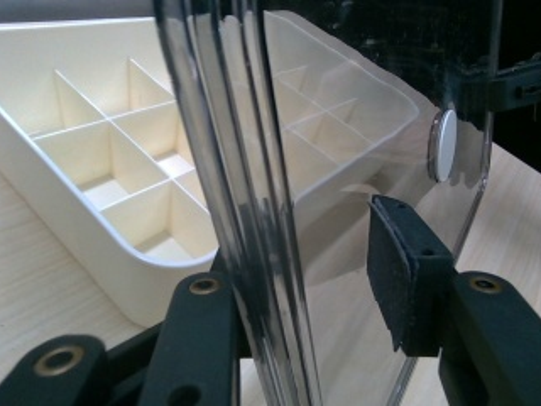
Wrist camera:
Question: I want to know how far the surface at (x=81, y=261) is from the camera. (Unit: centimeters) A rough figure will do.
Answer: The camera is 21 cm from the surface at (x=81, y=261).

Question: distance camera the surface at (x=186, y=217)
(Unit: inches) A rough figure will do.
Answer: 9 in, roughly.

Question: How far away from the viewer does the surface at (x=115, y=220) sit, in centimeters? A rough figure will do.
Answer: Roughly 20 cm.

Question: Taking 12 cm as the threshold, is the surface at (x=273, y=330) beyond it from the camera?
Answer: No.

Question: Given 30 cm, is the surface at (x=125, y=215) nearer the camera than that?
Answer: Yes.

